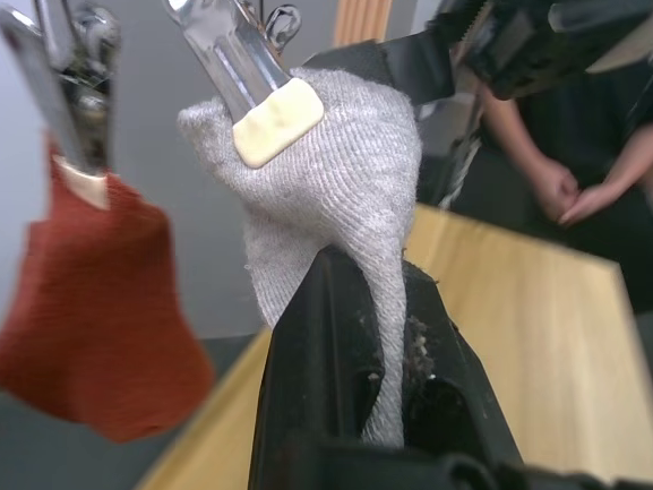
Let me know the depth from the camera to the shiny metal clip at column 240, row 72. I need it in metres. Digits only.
0.103

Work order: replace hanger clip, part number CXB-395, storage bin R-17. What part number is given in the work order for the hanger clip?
Part number CXB-395

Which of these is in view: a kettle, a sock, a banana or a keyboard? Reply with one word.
Sock

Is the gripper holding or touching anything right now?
Yes, its black jaws are around the lower part of a grey knitted item that looks like a sock.

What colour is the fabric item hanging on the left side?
It is a rusty orange-red.

